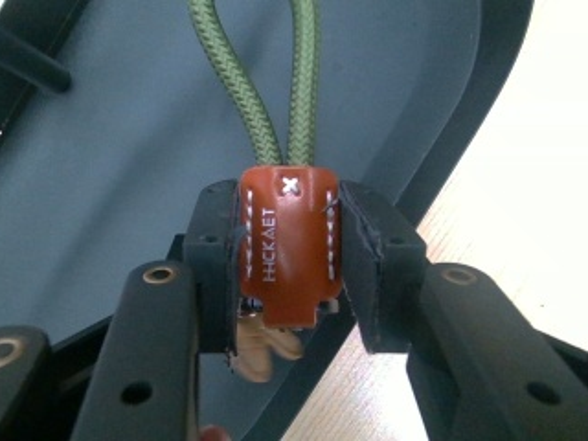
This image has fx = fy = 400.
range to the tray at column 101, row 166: 16 cm
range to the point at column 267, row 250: 10 cm
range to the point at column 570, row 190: 17 cm
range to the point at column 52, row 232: 16 cm
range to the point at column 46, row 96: 15 cm
